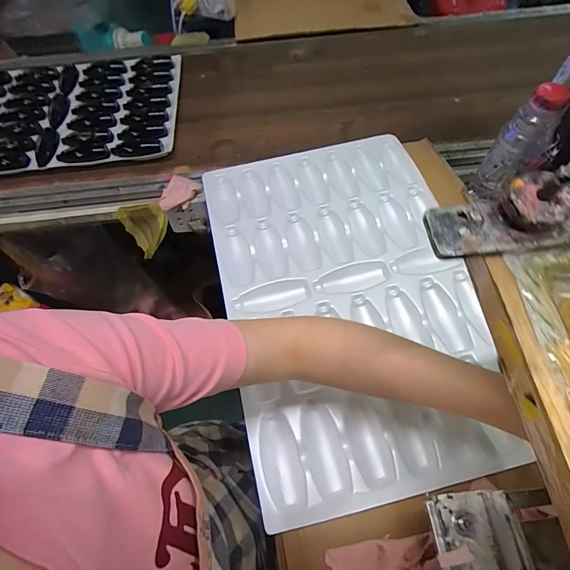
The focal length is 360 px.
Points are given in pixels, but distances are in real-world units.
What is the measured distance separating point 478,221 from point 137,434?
24.2 cm

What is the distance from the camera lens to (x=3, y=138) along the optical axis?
0.785m

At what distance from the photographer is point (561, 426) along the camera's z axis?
153 mm

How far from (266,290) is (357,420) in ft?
0.694

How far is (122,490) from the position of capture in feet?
0.726

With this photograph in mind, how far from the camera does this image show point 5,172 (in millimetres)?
754

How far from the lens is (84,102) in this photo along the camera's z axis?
2.744ft

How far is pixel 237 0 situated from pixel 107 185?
65.7 centimetres

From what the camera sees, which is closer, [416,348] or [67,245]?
[416,348]

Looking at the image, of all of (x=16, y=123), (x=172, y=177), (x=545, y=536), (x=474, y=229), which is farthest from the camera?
(x=16, y=123)

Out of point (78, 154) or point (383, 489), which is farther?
point (78, 154)

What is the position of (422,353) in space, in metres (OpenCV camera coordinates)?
(0.113, 0.056, 0.298)

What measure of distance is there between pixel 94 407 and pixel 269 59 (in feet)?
3.111

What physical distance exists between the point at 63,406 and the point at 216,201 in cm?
45.8

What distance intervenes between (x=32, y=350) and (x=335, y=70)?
905mm

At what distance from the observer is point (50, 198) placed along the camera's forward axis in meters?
0.730

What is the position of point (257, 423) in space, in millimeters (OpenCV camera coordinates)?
(-33, 166, 436)

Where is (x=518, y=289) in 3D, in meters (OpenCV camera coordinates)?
(0.118, 0.002, 0.184)

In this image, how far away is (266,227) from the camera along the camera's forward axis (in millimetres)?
584

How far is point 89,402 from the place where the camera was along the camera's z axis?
207 millimetres

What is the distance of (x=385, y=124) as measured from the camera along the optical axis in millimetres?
818

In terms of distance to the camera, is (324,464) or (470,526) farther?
(324,464)

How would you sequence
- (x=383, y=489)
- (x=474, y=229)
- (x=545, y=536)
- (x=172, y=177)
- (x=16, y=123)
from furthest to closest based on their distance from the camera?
(x=16, y=123), (x=172, y=177), (x=383, y=489), (x=545, y=536), (x=474, y=229)
